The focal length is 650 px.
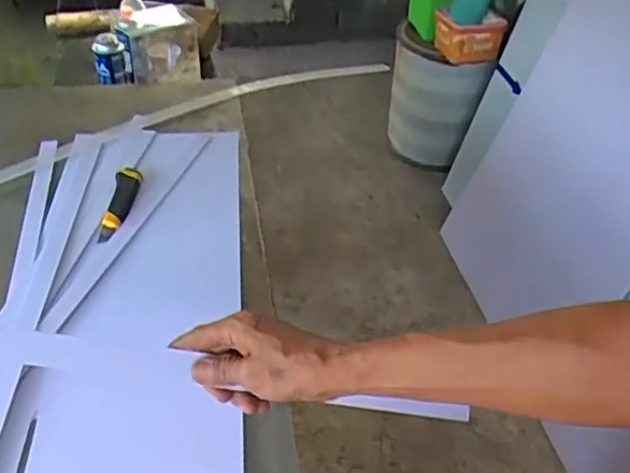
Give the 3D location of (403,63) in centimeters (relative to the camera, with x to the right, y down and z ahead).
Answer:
(32.6, -63.5, 237.5)

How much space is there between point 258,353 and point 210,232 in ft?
1.54

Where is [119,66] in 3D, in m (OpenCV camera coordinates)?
(-0.443, -0.386, 1.464)

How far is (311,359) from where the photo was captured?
47.5 cm

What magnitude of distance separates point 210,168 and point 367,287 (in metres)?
1.05

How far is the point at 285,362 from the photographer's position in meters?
0.48

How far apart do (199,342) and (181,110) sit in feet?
2.56

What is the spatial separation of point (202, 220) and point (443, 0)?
1562 millimetres

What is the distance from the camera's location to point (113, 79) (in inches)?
57.26

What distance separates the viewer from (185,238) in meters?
0.93

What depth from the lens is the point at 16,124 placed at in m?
1.12

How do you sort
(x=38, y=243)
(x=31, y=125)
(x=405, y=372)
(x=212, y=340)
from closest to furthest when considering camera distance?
(x=405, y=372), (x=212, y=340), (x=38, y=243), (x=31, y=125)

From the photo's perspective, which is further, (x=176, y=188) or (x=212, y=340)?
(x=176, y=188)

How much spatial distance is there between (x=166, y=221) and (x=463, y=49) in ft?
4.94

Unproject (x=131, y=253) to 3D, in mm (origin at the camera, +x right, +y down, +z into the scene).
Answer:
(-260, 24, 917)

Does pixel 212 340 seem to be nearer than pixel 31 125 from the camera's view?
Yes

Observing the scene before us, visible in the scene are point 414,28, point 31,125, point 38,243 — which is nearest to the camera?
point 38,243

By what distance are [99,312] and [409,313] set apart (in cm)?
118.1

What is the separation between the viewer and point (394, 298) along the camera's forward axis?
6.250 feet

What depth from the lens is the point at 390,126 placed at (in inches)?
99.66

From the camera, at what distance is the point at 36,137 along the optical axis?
3.661 ft

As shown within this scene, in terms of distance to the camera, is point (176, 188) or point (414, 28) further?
point (414, 28)

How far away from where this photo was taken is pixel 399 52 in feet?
7.67
